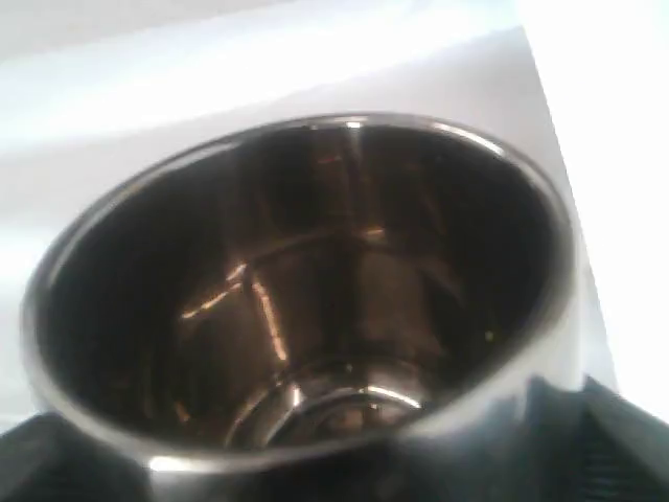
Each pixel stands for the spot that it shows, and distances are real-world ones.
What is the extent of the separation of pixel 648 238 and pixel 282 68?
1.106 ft

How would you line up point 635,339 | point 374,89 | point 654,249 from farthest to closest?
1. point 374,89
2. point 635,339
3. point 654,249

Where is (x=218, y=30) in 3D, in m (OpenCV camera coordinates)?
(-0.111, -0.192, 0.504)

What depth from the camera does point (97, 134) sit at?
505 millimetres

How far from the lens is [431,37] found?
488mm

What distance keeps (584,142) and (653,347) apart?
15.1 cm

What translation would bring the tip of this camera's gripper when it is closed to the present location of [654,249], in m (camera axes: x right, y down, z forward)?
(0.204, -0.018, 0.212)

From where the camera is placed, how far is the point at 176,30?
509 mm

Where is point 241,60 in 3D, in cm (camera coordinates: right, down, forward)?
(-8.8, -16.2, 49.8)

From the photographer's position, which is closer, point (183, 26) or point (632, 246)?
point (632, 246)

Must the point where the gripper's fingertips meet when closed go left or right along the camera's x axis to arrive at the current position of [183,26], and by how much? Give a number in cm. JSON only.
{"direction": "left", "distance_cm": 14.8}

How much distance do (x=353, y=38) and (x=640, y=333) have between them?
13.63 inches

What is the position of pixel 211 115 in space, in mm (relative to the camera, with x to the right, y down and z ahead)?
(-117, -108, 496)

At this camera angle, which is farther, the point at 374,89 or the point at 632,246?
the point at 374,89

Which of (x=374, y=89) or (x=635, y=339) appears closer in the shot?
(x=635, y=339)

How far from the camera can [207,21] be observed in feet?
1.659

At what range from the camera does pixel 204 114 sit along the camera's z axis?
497 mm

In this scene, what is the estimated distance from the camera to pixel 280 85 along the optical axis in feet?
1.613

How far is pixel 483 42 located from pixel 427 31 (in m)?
0.053

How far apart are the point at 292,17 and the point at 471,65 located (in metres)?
0.177

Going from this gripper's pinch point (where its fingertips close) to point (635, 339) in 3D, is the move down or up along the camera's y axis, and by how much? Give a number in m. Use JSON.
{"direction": "down", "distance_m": 0.049}

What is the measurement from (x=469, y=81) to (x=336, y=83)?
4.88 inches

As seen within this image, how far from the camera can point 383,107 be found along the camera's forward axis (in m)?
0.482

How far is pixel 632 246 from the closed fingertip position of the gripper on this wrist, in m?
0.311

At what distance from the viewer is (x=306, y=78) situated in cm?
49.1

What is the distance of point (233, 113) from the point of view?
0.494m

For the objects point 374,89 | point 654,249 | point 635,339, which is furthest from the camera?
point 374,89
